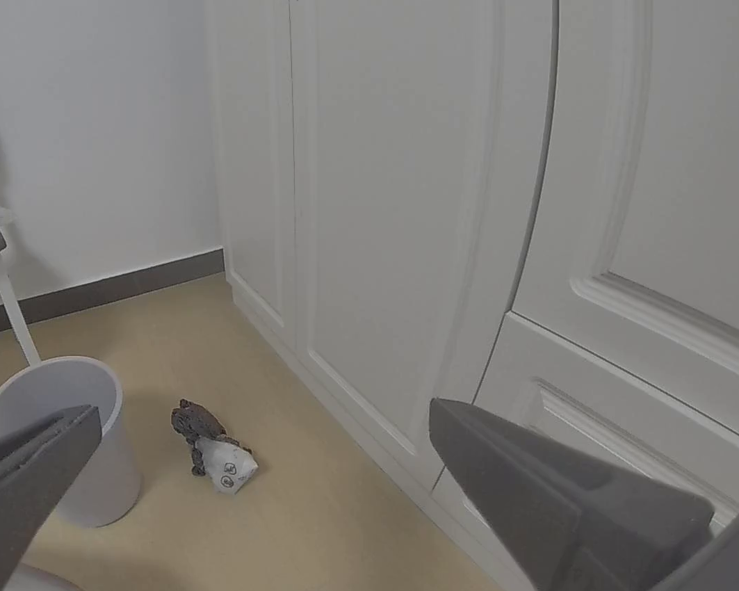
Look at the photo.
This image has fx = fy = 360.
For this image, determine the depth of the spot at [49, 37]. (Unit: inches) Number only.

20.2

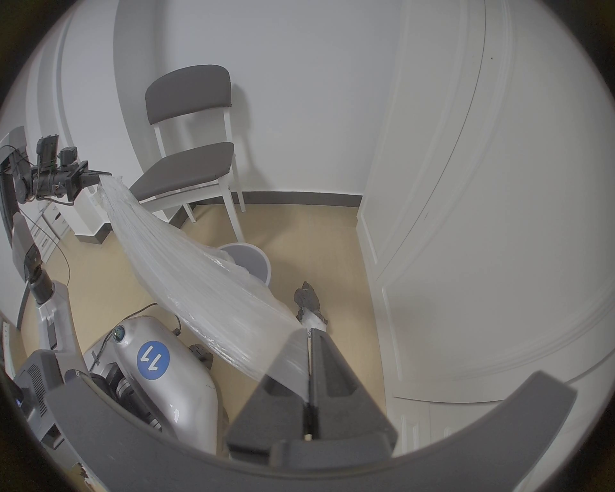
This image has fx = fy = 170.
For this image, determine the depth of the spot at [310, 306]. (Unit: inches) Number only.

21.2

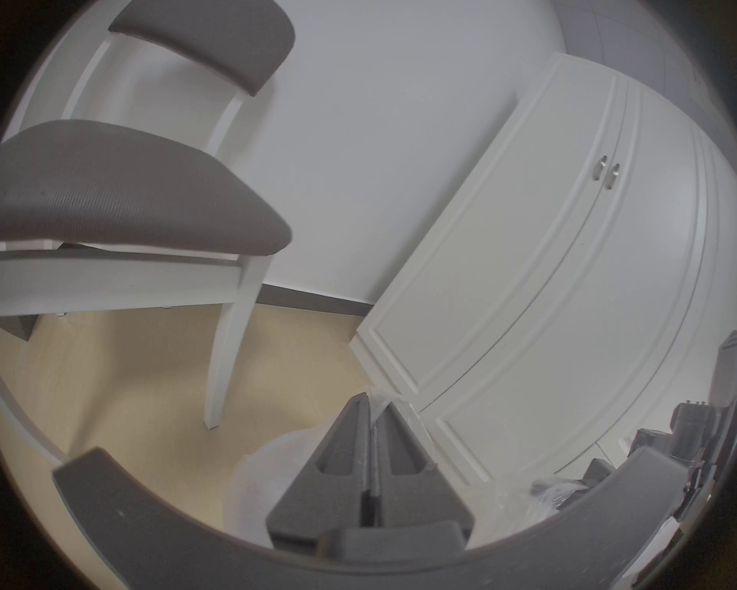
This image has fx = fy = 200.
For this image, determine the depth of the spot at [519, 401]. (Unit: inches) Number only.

15.8

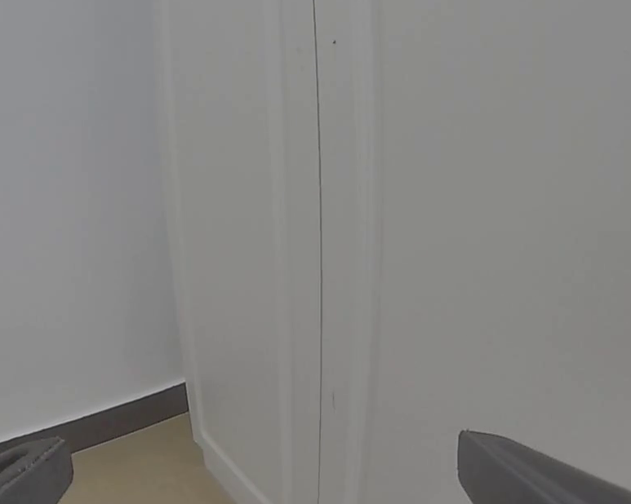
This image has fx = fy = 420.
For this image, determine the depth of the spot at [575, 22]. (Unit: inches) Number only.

7.9

